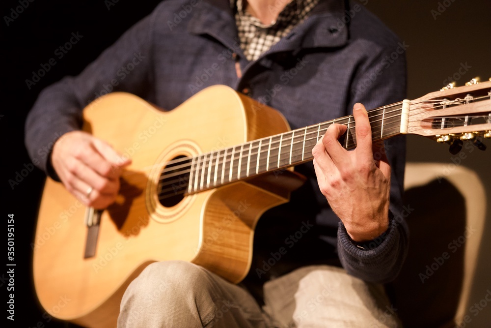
If I'm looking through this camera, how far away is the guitar bridge at column 92, row 230?
a. 2877 mm
b. 795 mm
c. 1874 mm
d. 1220 mm
d
What's the distance from my viewpoint to the guitar neck at column 285, row 149?
a. 1383 mm
b. 981 mm
b
Give me the range from the camera to the spot at pixel column 56, row 240.
a. 2438 mm
b. 680 mm
c. 1287 mm
d. 4618 mm
c
